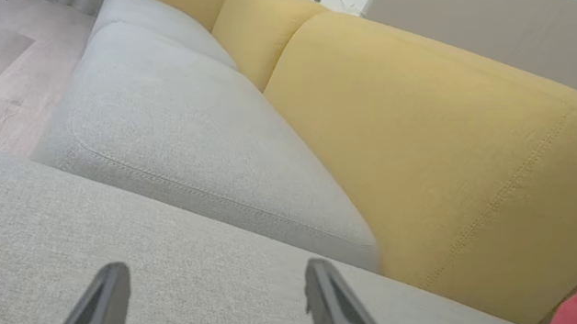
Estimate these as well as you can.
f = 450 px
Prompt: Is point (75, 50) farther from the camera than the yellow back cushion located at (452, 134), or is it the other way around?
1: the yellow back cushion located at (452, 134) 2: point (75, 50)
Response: 2

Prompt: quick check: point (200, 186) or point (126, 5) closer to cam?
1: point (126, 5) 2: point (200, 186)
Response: 2

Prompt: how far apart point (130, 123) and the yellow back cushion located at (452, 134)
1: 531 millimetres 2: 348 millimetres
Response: 1

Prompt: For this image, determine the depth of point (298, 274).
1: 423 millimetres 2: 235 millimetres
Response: 1

